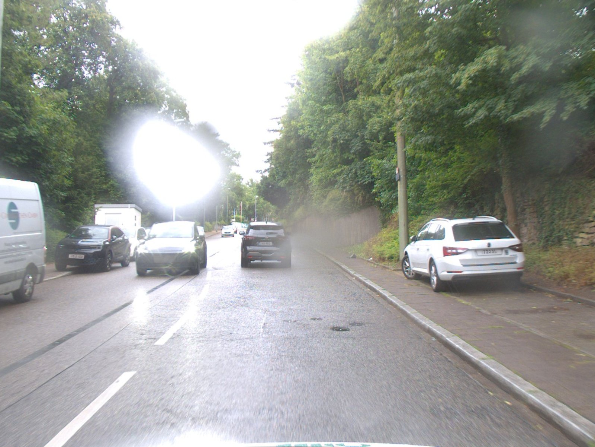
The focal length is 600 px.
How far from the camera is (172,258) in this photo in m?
18.7

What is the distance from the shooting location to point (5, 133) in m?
20.3

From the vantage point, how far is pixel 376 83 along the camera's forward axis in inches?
683

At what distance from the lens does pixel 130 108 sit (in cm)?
5375

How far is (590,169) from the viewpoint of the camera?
13176 millimetres

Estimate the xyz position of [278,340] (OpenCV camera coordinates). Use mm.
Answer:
(-260, 1521, 8233)

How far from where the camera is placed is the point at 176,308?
1103cm

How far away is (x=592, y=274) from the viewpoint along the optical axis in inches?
436

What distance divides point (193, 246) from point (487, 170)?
359 inches

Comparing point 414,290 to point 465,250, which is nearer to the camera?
point 465,250

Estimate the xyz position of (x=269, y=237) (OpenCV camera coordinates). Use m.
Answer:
(-0.97, 0.46, 20.72)

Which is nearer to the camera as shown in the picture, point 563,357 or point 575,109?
point 563,357

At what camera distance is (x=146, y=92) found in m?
55.3

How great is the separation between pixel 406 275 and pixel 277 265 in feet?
18.7

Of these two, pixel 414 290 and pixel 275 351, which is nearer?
pixel 275 351

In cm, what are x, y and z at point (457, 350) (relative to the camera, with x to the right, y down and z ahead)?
(206, 155, 773)

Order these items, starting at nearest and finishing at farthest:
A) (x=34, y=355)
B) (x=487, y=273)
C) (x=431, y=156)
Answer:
(x=34, y=355) → (x=487, y=273) → (x=431, y=156)

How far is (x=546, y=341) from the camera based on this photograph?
7.40 metres

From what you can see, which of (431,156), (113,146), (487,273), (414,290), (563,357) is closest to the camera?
(563,357)

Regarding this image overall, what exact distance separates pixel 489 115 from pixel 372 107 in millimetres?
17740

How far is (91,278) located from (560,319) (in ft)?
46.4

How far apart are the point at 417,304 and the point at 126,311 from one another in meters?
5.30

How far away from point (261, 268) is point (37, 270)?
9169mm
